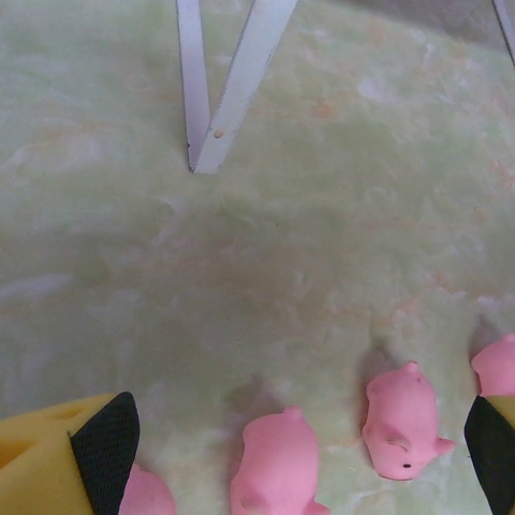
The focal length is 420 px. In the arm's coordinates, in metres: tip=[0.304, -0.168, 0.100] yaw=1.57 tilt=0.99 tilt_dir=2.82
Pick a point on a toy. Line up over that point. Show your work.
Toy: at (402, 440)
Where the gripper would land: (210, 407)
Offset right in the image ~ 0.075 m
Offset up in the image ~ -0.011 m
Image right, in the arm's axes = (cos(yaw), sin(yaw)) = (cos(1.57), sin(1.57)) = (0.001, 1.000)
Image up, in the arm's axes = (-sin(yaw), cos(yaw)) = (-1.000, 0.001)
Move = offset right * image right + offset up * image up = 0.075 * (0.001, 1.000) + (-0.011) * (-1.000, 0.001) = (0.011, 0.075) m
Goal = tip + move = (0.304, -0.168) + (0.011, 0.075) = (0.315, -0.093) m
Distance to move = sqrt(0.011**2 + 0.075**2) = 0.076 m
Lined up already (within 0.02 m)? 0.076 >= 0.02, so no
